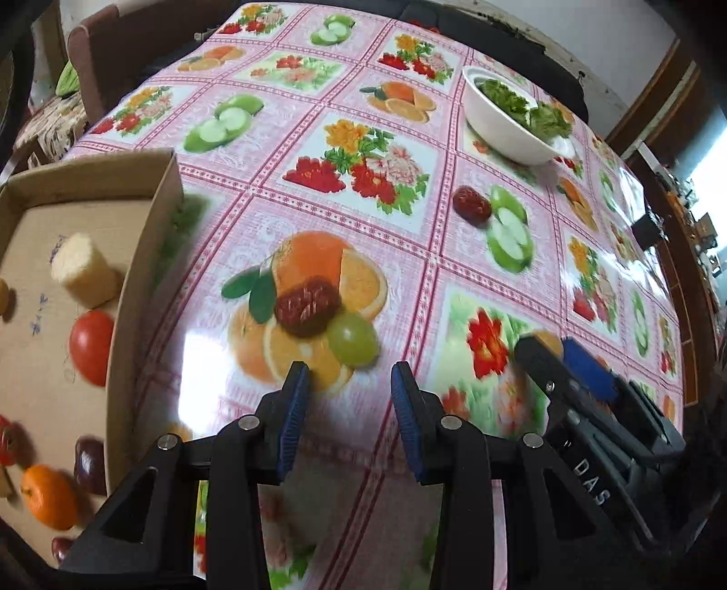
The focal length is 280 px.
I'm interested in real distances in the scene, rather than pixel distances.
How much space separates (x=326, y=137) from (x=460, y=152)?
4.84 inches

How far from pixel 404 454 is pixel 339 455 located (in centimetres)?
3.2

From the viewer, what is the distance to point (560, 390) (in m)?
0.099

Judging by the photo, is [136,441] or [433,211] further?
[433,211]

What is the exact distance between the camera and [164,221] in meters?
0.124

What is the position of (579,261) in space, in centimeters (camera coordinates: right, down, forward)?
(22.3, -3.6, 20.4)

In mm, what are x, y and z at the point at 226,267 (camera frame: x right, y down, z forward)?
(-66, -16, 140)

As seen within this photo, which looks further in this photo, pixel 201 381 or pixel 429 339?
pixel 429 339

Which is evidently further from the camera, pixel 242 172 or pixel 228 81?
pixel 228 81

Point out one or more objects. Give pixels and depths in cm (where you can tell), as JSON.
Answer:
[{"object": "smooth red tomato", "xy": [91, 347]}, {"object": "dark date", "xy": [91, 463]}, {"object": "pale ribbed cylinder", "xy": [84, 270]}, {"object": "glossy tablecloth", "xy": [409, 255], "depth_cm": 16.4}, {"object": "wrinkled red date", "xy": [306, 305], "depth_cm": 12.3}, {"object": "shallow cardboard tray", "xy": [137, 281], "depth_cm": 9.9}]

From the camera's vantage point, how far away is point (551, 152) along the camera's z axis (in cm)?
18.8

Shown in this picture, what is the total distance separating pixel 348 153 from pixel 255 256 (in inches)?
4.24

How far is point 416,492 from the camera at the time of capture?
113 millimetres

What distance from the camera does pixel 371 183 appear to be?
0.594 ft

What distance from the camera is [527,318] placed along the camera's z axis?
6.51 inches

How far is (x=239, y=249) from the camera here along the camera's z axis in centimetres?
14.5

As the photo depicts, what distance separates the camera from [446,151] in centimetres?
21.3

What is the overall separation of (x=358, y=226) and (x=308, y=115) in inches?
4.82
